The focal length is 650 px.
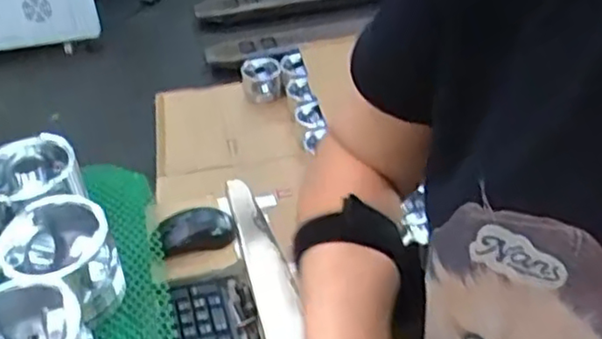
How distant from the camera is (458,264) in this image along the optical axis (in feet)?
0.907

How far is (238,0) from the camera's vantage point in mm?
2703

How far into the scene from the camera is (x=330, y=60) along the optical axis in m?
1.807

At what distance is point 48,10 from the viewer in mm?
2390

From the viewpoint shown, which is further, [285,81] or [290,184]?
[285,81]

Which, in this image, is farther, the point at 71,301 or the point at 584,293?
the point at 71,301

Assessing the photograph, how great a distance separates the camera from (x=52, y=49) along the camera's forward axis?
250.2 cm

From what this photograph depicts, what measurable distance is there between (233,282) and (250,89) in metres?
1.082

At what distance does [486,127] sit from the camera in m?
0.272

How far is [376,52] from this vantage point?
1.104 feet

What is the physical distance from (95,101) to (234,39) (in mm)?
567

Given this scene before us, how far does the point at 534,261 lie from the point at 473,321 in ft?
0.122

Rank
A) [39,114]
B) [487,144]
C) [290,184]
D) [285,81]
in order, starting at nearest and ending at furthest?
[487,144] → [290,184] → [285,81] → [39,114]

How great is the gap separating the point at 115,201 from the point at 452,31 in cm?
61.6

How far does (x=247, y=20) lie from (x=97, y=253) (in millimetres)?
1989

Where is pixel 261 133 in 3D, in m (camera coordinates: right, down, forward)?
(-0.110, -0.099, 1.783)

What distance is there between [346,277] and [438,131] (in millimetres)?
99

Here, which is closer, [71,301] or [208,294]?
[71,301]

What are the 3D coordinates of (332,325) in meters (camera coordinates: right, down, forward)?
(0.016, 0.081, 0.345)

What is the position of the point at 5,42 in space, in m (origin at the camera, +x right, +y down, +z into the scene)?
(-1.125, -0.483, 2.395)

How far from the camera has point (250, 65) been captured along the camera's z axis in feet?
6.134

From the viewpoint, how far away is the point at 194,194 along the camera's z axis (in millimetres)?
1679

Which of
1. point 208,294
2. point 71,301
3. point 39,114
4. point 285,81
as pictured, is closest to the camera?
point 71,301
